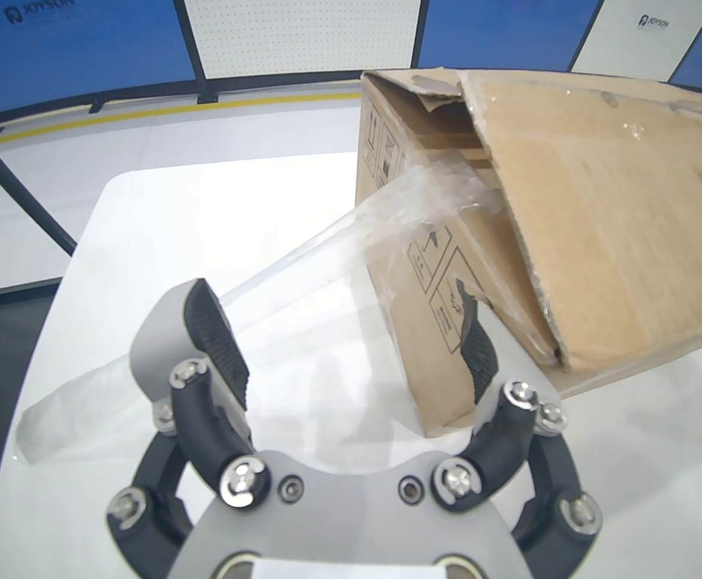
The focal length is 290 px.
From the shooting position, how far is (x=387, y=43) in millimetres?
1940

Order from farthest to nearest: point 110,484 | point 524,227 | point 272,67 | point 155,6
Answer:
point 272,67
point 155,6
point 110,484
point 524,227

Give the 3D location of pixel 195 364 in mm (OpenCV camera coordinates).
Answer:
(-43, 21, 78)

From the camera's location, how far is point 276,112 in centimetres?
185.9

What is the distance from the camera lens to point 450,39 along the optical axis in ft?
6.576

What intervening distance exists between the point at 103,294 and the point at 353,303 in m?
0.257

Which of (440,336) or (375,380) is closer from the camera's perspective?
(440,336)

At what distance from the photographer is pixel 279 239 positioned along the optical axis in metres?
0.332

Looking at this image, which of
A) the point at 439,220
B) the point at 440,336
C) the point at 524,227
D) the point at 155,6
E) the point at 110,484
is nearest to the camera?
the point at 524,227

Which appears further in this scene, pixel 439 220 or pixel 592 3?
pixel 592 3

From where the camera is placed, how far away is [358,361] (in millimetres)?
254

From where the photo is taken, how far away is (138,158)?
1.515 metres

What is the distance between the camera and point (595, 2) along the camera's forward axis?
191.9cm

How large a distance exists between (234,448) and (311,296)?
22.6 cm

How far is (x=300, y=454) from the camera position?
0.695 feet

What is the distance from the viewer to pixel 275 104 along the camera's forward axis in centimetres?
190.9

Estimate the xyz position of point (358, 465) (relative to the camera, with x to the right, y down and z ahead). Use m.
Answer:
(0.006, 0.131, 0.209)

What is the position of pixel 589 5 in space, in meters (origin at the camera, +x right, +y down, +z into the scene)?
(1.886, -2.253, 1.934)

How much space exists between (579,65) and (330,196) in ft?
11.236

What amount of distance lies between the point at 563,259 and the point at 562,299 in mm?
14

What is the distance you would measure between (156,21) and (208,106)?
1.660ft

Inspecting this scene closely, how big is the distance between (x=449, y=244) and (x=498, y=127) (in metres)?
0.052

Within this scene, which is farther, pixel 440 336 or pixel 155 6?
pixel 155 6
